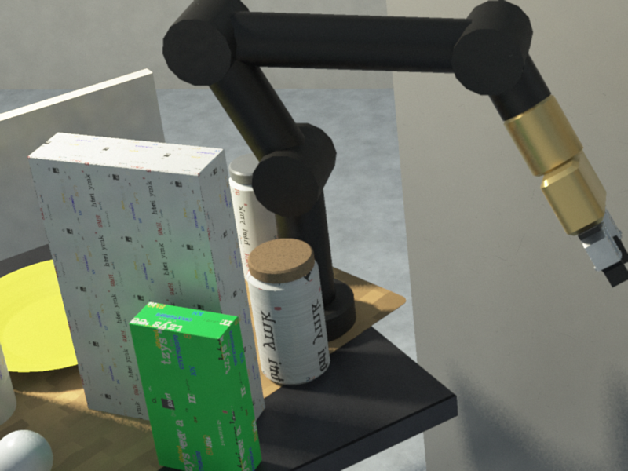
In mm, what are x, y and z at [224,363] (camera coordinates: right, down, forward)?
(-81, 115, 1200)

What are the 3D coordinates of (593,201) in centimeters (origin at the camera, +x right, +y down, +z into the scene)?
(27.0, -3.3, 129.2)

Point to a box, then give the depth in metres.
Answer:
(196, 388), 1.231 metres

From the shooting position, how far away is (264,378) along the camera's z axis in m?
1.415

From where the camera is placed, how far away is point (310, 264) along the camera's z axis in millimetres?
1344

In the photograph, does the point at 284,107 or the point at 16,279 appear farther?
the point at 16,279

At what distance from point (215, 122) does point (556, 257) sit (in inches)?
89.85

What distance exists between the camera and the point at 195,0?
1.360 m

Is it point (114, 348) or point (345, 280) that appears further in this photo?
point (345, 280)

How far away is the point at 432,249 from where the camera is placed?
6.525 feet

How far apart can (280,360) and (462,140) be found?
0.552 metres

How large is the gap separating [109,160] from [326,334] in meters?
0.349

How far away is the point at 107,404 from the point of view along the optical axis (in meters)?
1.386

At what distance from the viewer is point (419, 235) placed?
6.593 ft

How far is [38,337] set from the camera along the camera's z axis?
5.001 ft

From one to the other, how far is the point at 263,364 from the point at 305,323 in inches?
3.04

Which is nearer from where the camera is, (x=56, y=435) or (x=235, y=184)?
(x=56, y=435)

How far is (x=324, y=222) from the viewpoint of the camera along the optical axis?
4.658 feet
